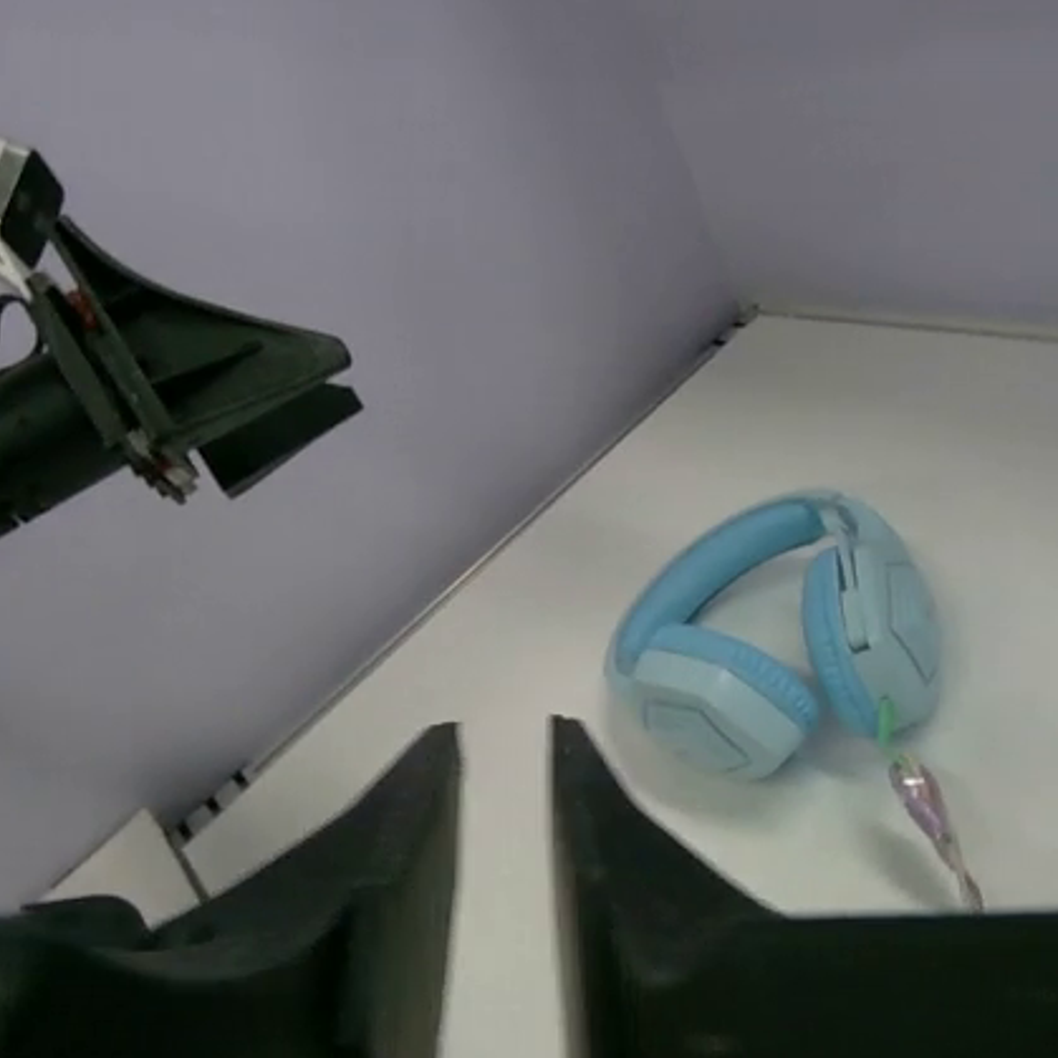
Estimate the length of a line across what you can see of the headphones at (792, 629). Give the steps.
Real size ≈ 17.1 cm
Edge pixels: (618, 689), (926, 584)
Apparent size = √((926 - 618)² + (689 - 584)²) = 325 px
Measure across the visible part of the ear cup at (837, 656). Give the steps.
Real size ≈ 9.0 cm
Edge pixels: (811, 562), (858, 733)
Apparent size = √((858 - 811)² + (733 - 562)²) = 177 px
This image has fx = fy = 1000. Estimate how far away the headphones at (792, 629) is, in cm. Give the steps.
Depth = focal length · real size / apparent size = 1000 · 17.1 / 325 = 52.6 cm
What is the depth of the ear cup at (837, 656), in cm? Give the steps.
Depth = focal length · real size / apparent size = 1000 · 9.0 / 177 = 50.8 cm
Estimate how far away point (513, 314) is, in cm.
88.1
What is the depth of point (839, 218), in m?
0.83
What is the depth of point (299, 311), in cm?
77.8
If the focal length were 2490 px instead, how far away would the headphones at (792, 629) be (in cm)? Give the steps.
Depth = focal length · real size / apparent size = 2490 · 17.1 / 325 = 131.0 cm
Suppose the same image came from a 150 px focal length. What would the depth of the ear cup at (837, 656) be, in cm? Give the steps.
Depth = focal length · real size / apparent size = 150 · 9.0 / 177 = 7.6 cm
